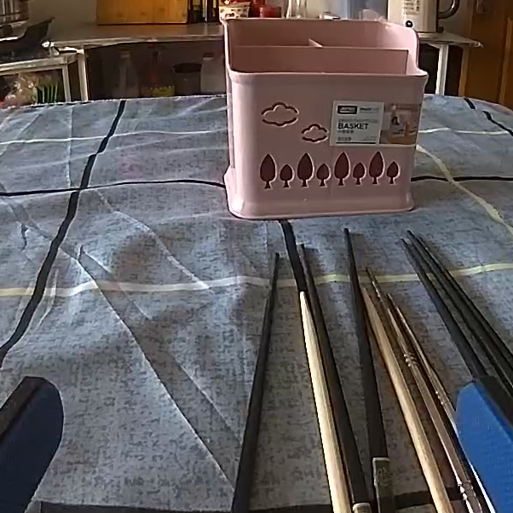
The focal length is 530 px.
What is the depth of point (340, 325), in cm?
28.0
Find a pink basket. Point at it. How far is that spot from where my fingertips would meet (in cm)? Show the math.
Where the fingertips would meet: pixel (260, 372), depth ≈ 13.1 cm
Pink basket: pixel (326, 98), depth ≈ 36.1 cm
Forward = object depth − fingertip depth = 36.1 − 13.1 = 23.0 cm
Right of the fingertips ≈ 4.6 cm
Down from the fingertips ≈ -13.2 cm
Total distance = √(forward² + right² + down²) = √(23.0² + 4.6² + (-13.2)²) = 26.9 cm
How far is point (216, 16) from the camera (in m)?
1.626
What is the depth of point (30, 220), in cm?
38.2
